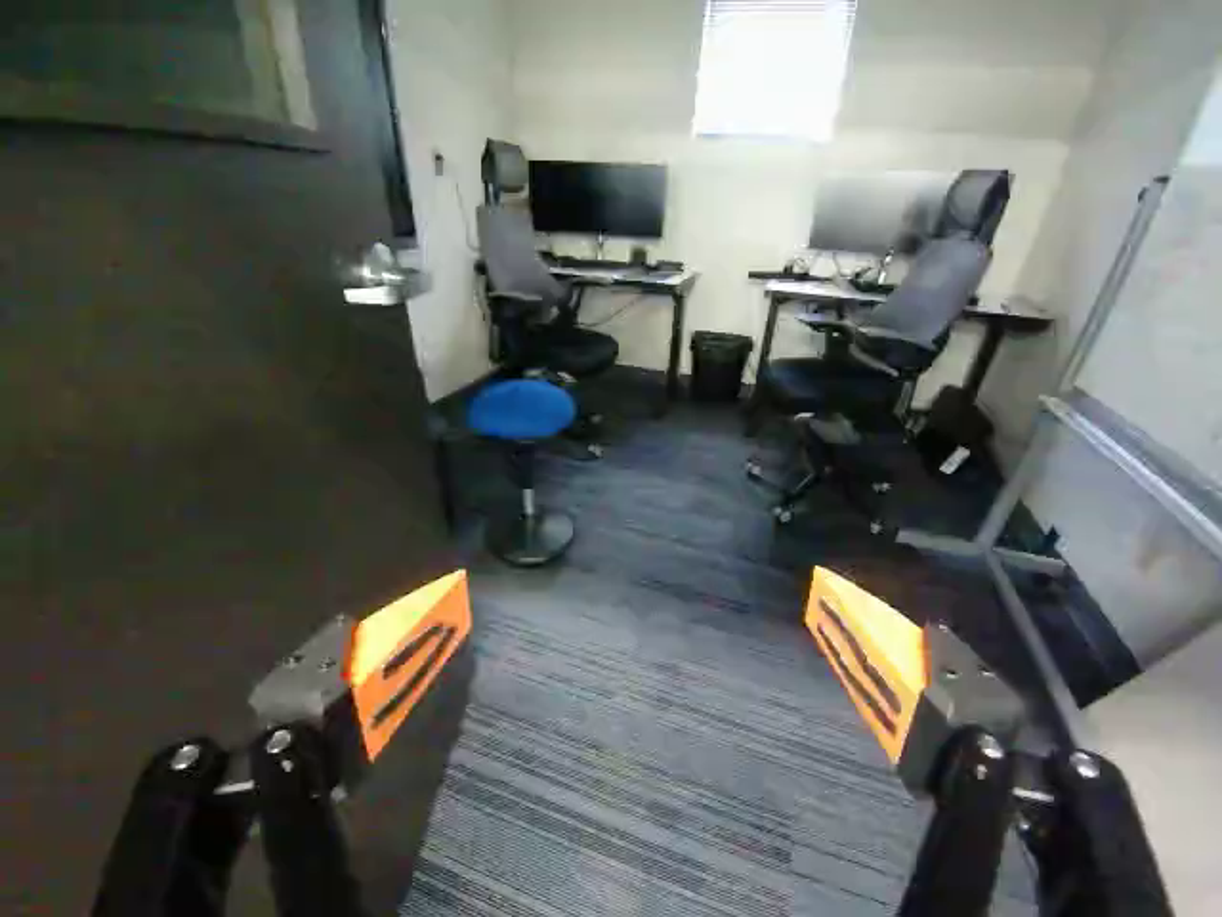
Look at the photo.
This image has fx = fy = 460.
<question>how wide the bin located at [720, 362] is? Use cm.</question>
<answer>31.5 cm.</answer>
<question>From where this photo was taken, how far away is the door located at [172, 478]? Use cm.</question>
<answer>36.5 cm.</answer>
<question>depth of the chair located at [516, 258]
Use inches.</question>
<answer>79.7 in.</answer>
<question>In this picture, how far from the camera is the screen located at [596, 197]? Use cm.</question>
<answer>257.6 cm.</answer>
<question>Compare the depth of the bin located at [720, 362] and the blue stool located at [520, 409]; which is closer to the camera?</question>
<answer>The blue stool.</answer>
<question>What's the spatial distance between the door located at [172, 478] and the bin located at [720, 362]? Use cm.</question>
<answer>266.4 cm.</answer>
